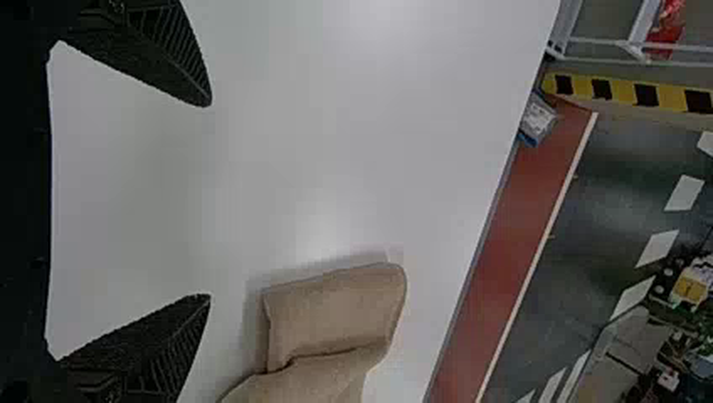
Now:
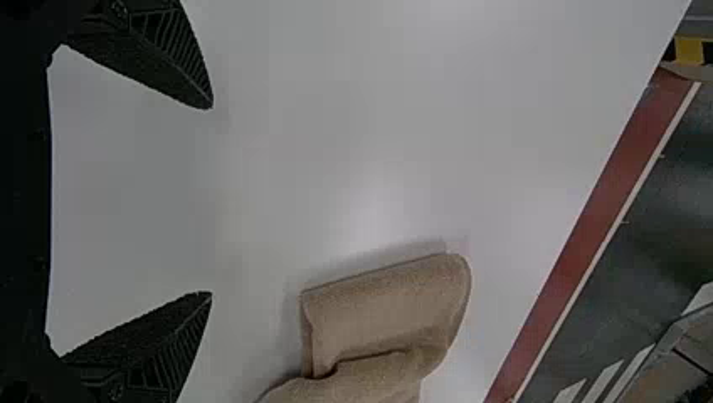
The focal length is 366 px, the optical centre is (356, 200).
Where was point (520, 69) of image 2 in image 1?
[407, 105]
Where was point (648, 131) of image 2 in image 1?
[561, 155]
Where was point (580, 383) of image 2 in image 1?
[531, 394]
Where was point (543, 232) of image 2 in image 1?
[452, 245]
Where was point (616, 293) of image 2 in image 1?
[551, 304]
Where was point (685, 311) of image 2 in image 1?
[612, 316]
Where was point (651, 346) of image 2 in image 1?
[588, 352]
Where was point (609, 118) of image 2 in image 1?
[494, 144]
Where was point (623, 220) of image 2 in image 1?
[549, 235]
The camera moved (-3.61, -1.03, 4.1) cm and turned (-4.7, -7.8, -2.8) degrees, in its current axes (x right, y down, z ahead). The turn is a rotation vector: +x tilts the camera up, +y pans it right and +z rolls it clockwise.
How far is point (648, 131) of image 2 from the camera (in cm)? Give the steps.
Match in image 1: (561, 155)
Lens distortion: small
Without the rotation = (561, 155) rotated by (4.7, 7.8, 2.8) degrees = (639, 131)
Parallax in x = 639 - 648 = -9 px, too small to triangulate
Depth by eye ≈ 224.3 cm
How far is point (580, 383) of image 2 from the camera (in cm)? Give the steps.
Match in image 1: (531, 394)
Lens distortion: small
Without the rotation = (531, 394) rotated by (4.7, 7.8, 2.8) degrees = (578, 380)
Parallax in y = 380 - 383 = -3 px, too small to triangulate
Depth by eye ≈ 419.3 cm
